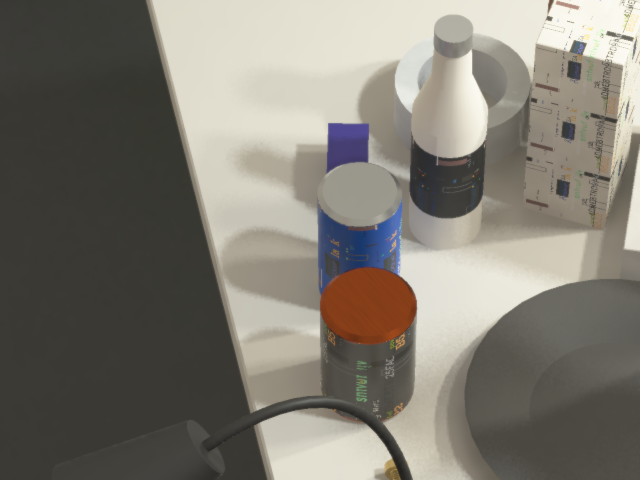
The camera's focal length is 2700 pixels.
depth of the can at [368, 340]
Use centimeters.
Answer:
203 cm.
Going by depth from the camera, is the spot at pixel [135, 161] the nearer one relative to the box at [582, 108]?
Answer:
Nope.
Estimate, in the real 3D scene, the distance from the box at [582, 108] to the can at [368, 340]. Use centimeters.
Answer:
27 cm.
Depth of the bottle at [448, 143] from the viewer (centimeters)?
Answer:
212 cm.
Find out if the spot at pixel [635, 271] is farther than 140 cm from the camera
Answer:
Yep.
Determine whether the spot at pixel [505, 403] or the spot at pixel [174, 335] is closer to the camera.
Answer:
The spot at pixel [505, 403].
